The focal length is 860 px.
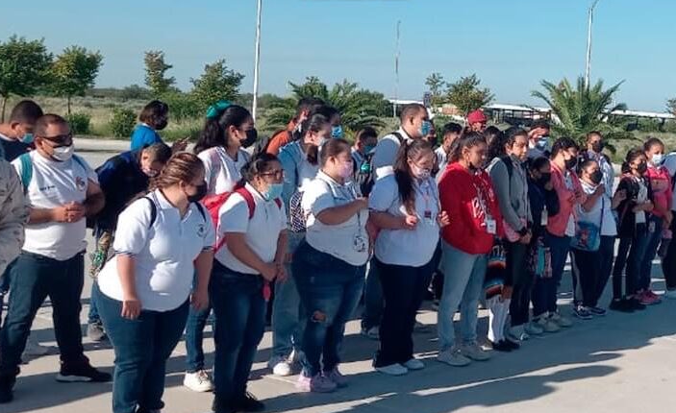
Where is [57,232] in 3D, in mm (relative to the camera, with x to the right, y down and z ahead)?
(-1711, 161, 5289)

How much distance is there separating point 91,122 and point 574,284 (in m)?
37.8

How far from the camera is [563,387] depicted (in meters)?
6.04

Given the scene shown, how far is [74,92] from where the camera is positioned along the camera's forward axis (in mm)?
43282

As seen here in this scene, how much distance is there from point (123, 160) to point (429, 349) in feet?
9.34

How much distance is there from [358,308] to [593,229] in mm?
2365

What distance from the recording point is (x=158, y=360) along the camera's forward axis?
469 cm

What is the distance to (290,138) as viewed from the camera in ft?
23.2

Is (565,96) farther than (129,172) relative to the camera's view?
Yes

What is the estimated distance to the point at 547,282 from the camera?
25.2ft

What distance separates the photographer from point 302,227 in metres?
5.90

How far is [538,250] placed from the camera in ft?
24.1

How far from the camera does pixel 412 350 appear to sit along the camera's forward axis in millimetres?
6399

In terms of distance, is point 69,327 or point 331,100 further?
point 331,100

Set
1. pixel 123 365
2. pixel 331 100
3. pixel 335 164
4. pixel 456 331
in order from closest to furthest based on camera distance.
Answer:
pixel 123 365
pixel 335 164
pixel 456 331
pixel 331 100

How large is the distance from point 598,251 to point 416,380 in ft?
10.0

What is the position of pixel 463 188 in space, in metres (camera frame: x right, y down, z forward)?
(0.93, -0.13, 6.39)

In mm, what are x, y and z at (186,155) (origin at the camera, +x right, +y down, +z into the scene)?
(-801, -271, 4568)

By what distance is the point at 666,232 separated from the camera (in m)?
9.37

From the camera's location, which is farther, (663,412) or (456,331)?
(456,331)

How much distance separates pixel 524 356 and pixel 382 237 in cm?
168

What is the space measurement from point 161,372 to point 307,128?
7.63 ft

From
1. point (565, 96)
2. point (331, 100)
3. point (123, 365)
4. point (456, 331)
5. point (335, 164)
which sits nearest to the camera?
point (123, 365)
